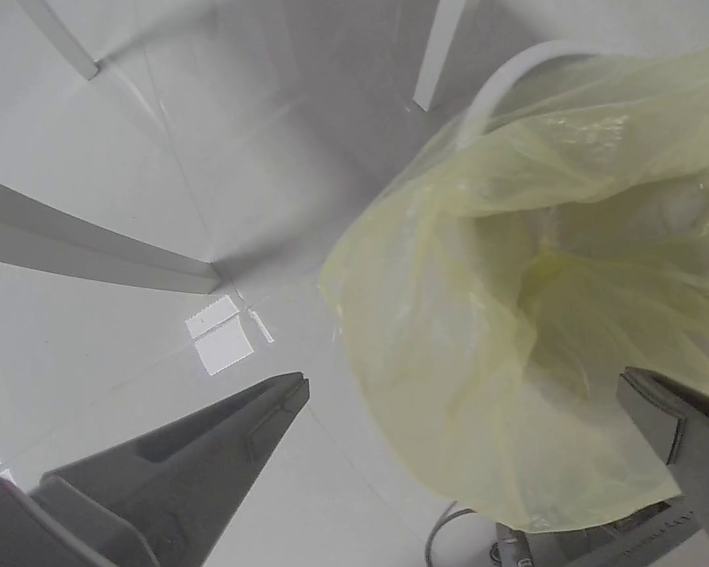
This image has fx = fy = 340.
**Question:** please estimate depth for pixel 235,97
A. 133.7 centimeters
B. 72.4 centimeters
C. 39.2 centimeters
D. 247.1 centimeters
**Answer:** C.

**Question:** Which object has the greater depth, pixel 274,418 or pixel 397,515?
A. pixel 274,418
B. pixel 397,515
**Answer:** B.

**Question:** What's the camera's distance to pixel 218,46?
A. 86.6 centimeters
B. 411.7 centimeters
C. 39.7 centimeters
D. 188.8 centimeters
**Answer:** C.

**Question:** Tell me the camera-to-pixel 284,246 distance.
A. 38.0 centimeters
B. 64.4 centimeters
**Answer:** A.

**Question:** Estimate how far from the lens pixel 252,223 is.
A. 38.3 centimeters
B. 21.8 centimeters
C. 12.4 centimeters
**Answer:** A.

